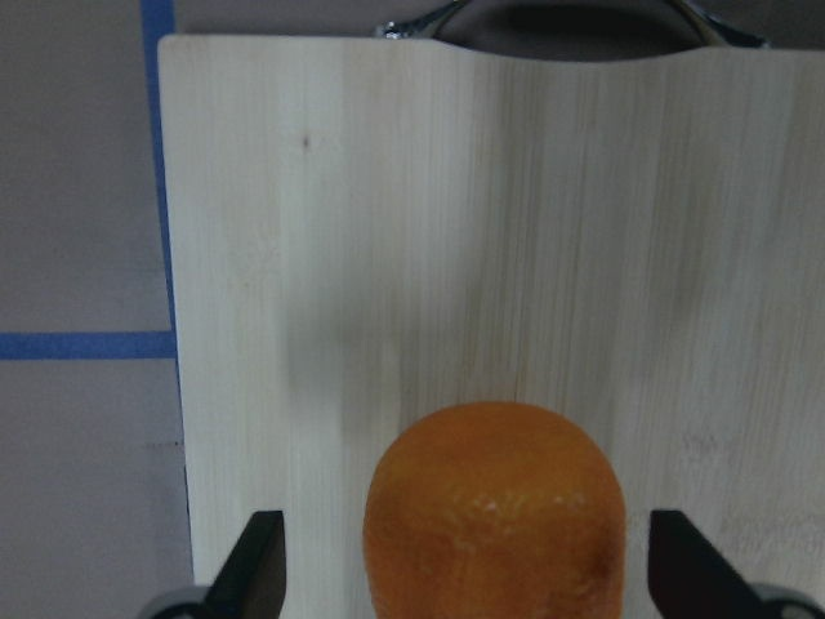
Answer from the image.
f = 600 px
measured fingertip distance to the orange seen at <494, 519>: 0.9 in
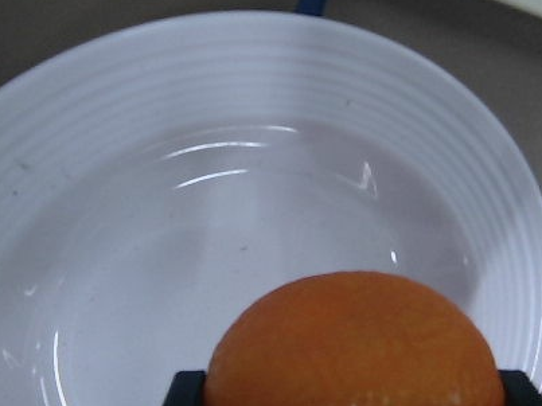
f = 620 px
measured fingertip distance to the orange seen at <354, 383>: 1.4 in
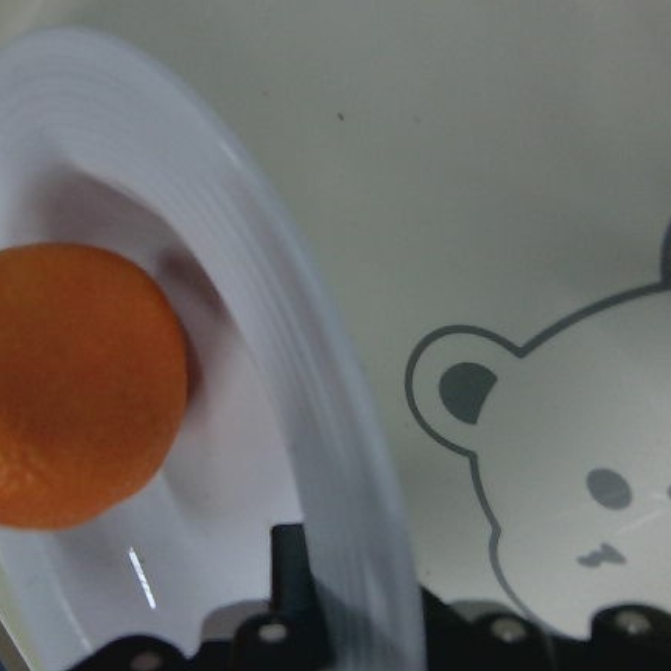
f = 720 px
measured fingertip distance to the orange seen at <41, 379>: 3.0 in
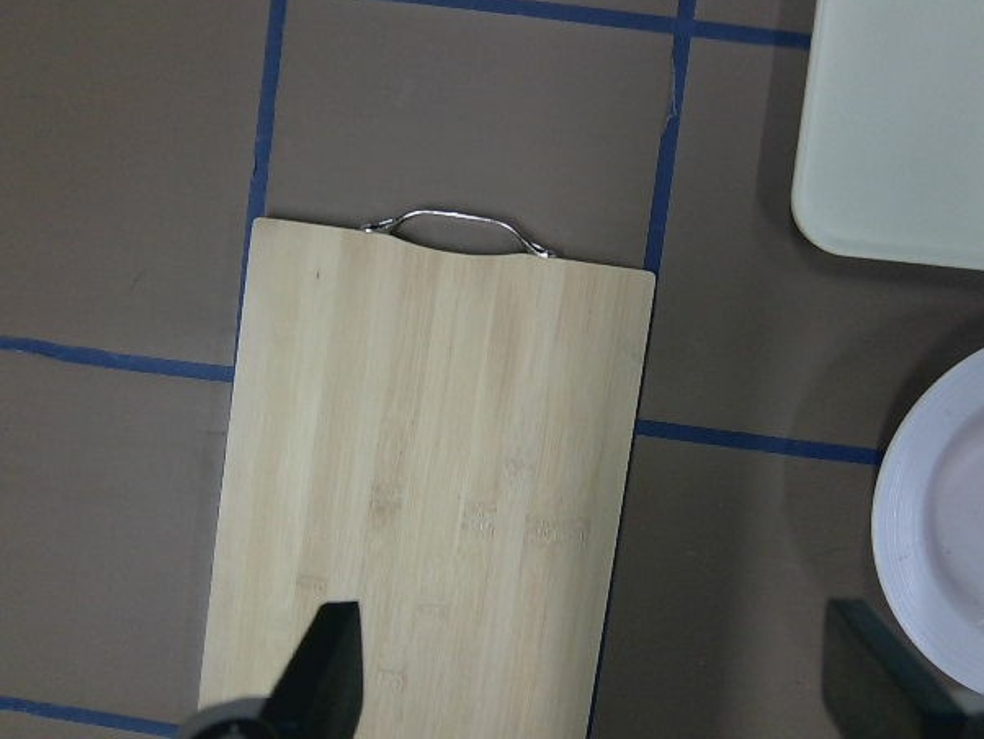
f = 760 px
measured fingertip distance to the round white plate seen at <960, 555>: 15.2 in
